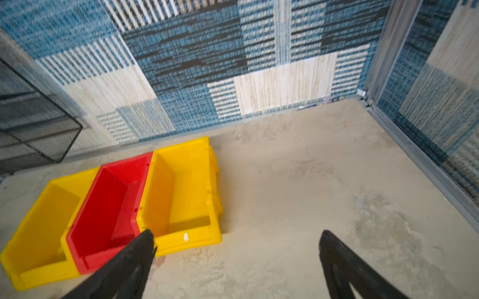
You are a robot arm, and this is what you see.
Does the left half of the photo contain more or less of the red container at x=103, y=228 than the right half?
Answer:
more
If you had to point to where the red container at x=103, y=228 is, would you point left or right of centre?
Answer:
left
